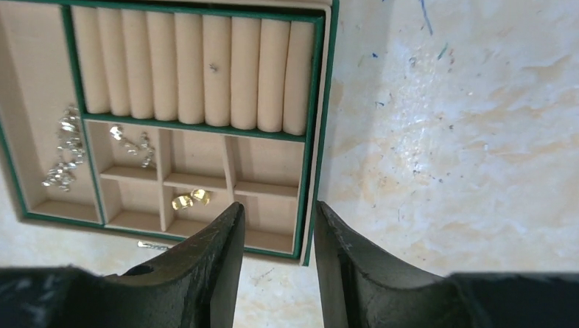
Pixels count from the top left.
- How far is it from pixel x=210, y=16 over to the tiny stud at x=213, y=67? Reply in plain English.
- That's roughly 27 mm.
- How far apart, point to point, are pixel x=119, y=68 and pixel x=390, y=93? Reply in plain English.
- Around 178 mm.
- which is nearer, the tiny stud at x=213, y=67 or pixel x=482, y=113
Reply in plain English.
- Going with the tiny stud at x=213, y=67.
